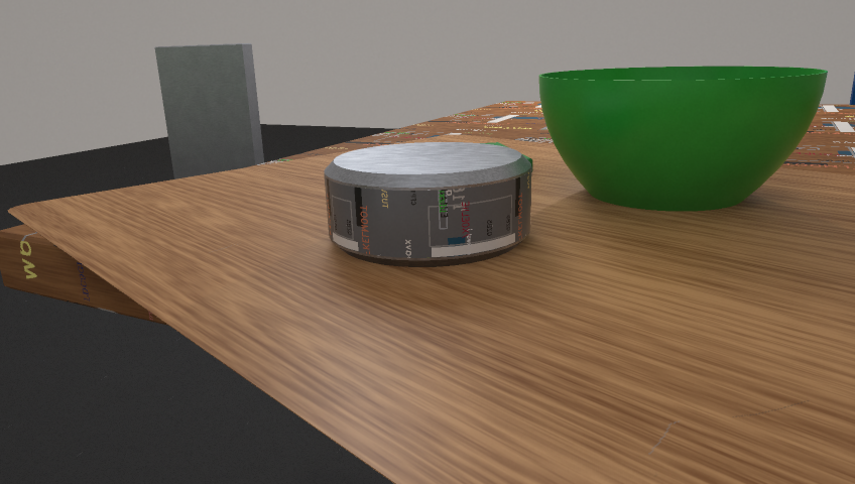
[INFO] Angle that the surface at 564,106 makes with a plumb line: 10°
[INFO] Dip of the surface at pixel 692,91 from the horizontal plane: 87°
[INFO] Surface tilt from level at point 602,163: 60°
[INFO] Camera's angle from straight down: 73°
